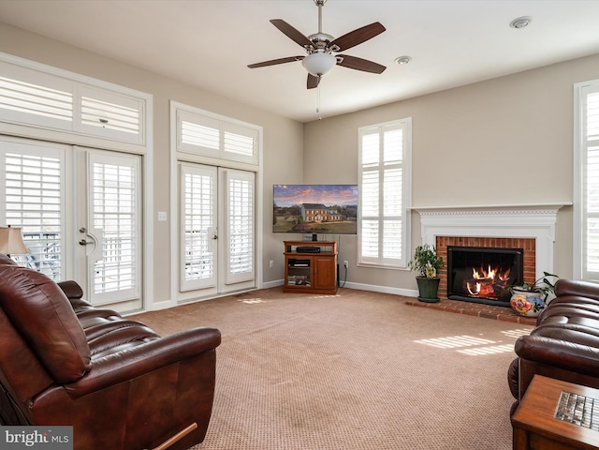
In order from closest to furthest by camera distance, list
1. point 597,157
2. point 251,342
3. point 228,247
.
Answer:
point 251,342
point 597,157
point 228,247

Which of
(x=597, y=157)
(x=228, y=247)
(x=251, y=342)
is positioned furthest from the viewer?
(x=228, y=247)

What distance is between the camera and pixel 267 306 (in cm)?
472

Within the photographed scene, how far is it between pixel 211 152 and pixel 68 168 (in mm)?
1847

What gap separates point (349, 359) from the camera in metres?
2.90

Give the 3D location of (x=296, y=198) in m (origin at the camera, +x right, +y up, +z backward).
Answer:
(-0.05, 0.43, -5.66)

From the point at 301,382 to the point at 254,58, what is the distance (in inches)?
134

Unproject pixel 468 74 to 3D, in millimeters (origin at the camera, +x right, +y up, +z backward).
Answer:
(2129, 1893, -4449)

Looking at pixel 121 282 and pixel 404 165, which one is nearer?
pixel 121 282

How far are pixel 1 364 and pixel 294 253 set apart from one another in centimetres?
456

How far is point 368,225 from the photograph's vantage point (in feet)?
18.9

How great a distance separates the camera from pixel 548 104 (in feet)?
13.8

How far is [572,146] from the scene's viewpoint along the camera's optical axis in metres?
4.05

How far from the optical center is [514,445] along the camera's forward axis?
1.18 m

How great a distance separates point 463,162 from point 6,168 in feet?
17.3

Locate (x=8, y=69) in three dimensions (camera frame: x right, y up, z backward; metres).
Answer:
(-2.76, 1.47, -3.35)

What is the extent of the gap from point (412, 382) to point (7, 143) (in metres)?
4.13

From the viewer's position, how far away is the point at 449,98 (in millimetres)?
4949

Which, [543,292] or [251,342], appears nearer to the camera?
[251,342]

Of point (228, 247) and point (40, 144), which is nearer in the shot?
point (40, 144)

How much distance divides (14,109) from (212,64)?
6.68 feet

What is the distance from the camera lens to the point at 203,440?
178 centimetres

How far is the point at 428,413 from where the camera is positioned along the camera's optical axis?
2062 millimetres
